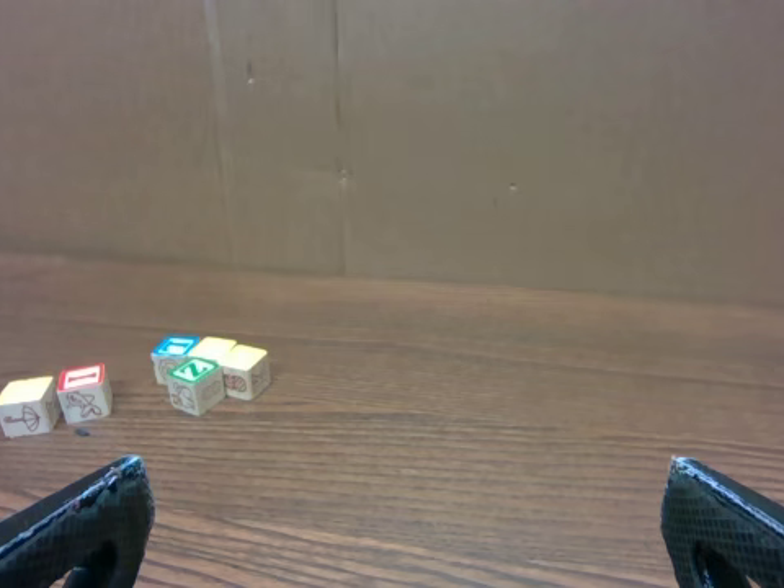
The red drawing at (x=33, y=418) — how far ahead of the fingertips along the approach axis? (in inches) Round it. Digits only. 9
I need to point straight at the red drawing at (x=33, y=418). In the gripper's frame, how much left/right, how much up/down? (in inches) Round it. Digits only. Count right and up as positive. -11, -7
